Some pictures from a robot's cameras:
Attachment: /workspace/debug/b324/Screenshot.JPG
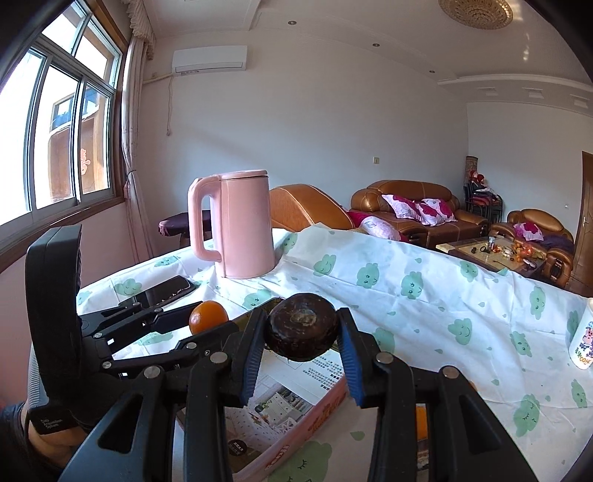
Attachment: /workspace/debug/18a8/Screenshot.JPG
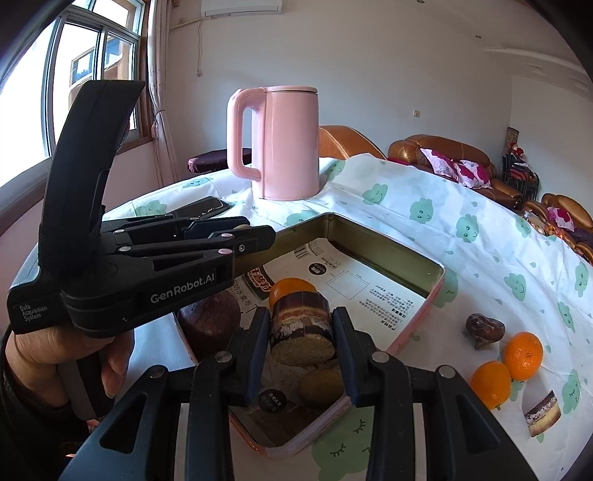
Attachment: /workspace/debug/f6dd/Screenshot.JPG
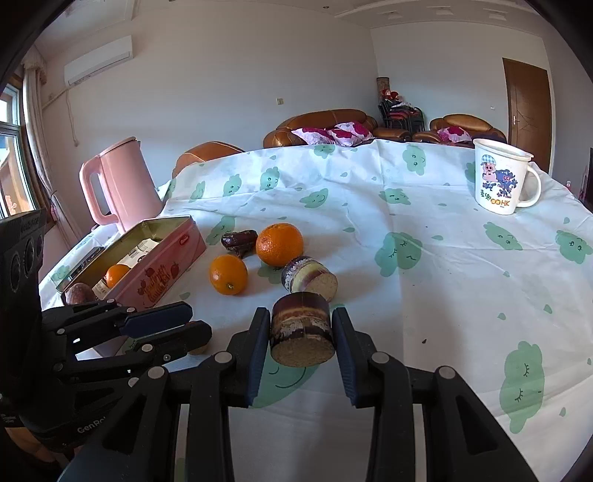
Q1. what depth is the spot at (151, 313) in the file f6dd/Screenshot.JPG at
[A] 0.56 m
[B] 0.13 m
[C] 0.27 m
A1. [B] 0.13 m

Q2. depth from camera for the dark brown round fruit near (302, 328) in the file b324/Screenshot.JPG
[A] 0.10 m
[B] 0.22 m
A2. [A] 0.10 m

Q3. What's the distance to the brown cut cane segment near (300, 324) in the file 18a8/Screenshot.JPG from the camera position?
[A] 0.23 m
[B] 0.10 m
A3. [B] 0.10 m

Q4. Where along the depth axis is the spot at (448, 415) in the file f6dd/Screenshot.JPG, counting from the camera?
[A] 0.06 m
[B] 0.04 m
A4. [B] 0.04 m

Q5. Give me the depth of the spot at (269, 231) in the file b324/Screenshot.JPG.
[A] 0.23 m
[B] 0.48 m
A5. [B] 0.48 m

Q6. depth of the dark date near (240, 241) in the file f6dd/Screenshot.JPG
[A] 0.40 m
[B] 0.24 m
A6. [B] 0.24 m

